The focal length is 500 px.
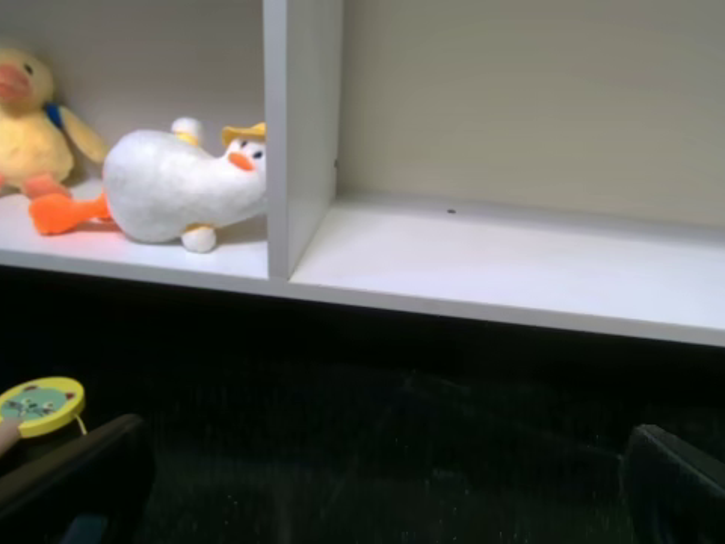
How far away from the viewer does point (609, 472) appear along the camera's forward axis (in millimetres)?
289

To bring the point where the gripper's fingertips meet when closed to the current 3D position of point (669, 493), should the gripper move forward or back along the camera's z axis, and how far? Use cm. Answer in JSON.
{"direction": "back", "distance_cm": 1.9}

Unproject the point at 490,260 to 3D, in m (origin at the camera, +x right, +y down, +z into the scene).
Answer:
(0.096, -0.009, 0.364)

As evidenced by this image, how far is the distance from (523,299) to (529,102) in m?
0.21

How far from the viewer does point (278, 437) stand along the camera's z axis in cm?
30.8

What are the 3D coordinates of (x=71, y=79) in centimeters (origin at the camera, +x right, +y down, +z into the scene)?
(-25.6, -17.0, 44.9)

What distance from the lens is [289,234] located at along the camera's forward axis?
29.9 centimetres

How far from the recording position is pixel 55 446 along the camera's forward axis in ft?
0.96

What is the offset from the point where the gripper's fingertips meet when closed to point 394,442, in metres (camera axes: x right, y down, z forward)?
(0.014, 0.077, 0.210)

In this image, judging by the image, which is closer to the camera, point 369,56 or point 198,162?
point 198,162

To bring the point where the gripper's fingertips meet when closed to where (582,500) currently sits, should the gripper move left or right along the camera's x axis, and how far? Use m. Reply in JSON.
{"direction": "right", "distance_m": 0.119}

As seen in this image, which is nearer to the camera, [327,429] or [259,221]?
[327,429]

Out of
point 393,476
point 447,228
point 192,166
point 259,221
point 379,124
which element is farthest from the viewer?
point 379,124

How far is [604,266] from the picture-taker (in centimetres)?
37.0

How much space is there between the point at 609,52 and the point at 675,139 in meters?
0.10

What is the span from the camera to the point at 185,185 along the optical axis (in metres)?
0.32

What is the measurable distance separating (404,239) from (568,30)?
0.750 ft

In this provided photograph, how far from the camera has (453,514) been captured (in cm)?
26.4

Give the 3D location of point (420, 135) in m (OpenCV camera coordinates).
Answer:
(0.055, -0.128, 0.462)

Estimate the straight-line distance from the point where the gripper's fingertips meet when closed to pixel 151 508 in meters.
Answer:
0.22

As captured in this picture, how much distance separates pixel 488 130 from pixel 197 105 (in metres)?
0.27

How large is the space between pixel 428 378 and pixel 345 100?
262 mm

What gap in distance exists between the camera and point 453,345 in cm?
39.0

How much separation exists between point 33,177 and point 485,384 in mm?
383

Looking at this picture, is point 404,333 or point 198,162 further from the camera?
point 404,333

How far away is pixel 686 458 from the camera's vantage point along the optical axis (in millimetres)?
75

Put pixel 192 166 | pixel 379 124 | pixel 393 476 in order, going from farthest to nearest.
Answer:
pixel 379 124
pixel 192 166
pixel 393 476
